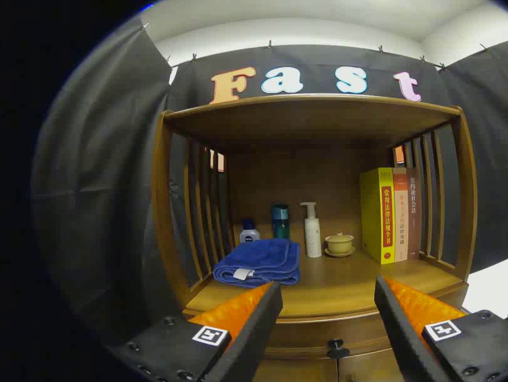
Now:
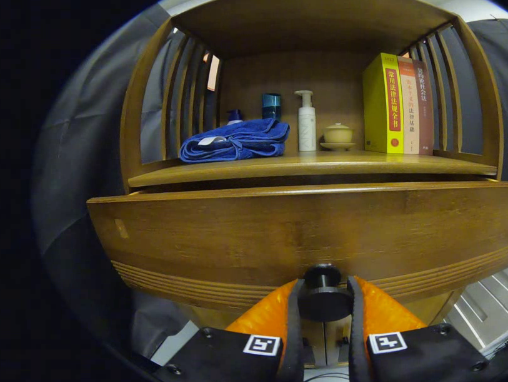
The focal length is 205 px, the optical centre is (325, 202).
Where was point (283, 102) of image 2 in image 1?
[290, 212]
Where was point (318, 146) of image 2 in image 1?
[323, 253]
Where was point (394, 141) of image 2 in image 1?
[387, 255]
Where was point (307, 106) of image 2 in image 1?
[311, 218]
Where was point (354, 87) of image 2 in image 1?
[352, 190]
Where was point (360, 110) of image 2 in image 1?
[357, 213]
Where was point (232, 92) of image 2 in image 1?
[241, 194]
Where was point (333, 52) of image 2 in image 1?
[332, 152]
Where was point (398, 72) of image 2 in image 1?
[392, 189]
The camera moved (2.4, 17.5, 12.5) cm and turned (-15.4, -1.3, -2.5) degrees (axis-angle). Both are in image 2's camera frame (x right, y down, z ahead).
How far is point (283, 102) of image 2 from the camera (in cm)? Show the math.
Match in image 1: (290, 212)
Lens distortion: too large to triangulate
Depth by eye: about 51.2 cm
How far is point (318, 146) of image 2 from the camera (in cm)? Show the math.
Match in image 1: (323, 253)
Lens distortion: too large to triangulate
Depth by eye: about 54.8 cm
